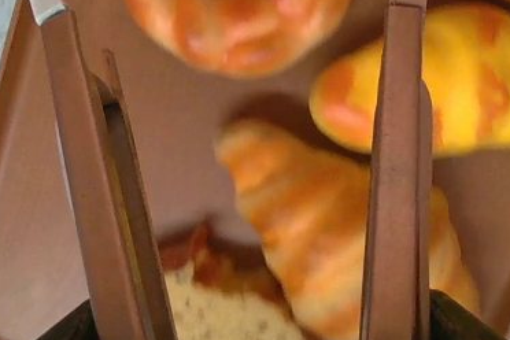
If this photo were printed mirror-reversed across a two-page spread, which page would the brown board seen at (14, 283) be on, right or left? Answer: Right.
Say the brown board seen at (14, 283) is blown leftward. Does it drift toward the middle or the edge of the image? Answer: The edge.
